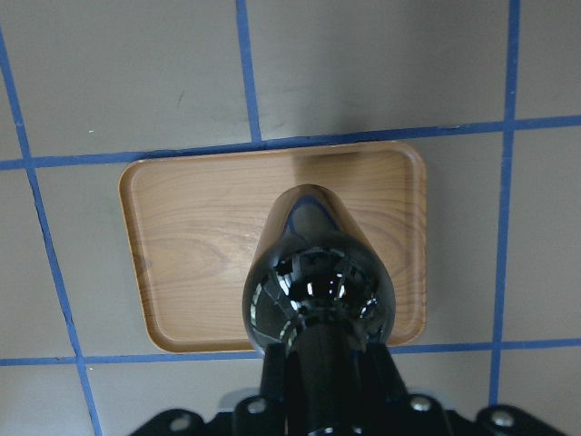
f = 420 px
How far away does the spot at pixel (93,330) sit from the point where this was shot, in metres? 0.492
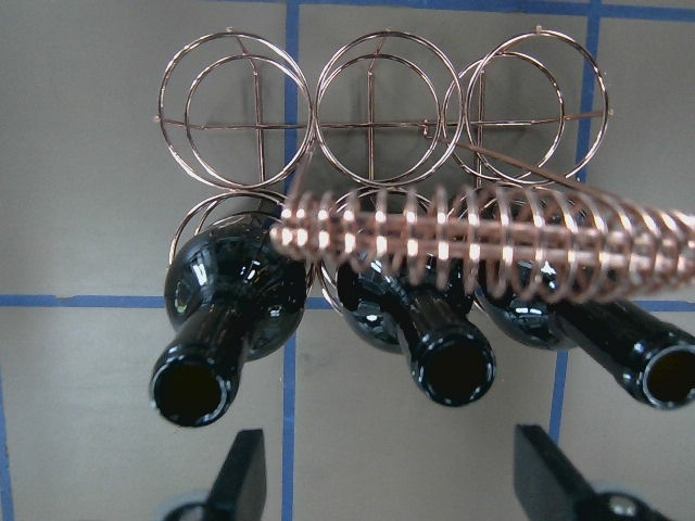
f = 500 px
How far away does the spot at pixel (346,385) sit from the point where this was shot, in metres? 0.431
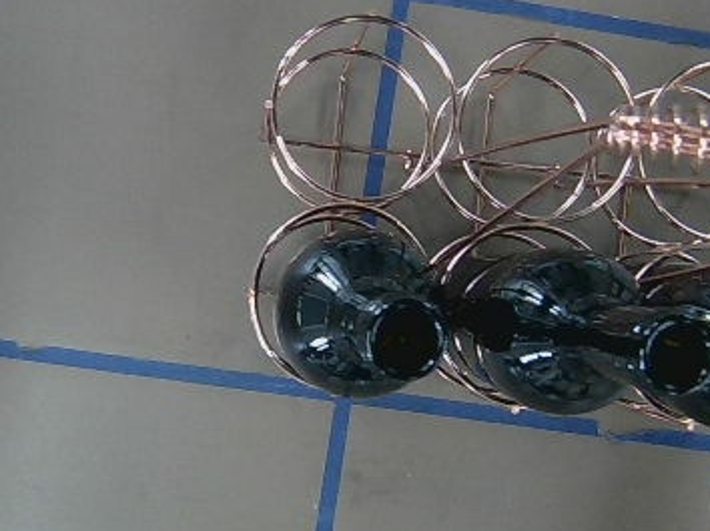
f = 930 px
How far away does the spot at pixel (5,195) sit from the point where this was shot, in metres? 0.519
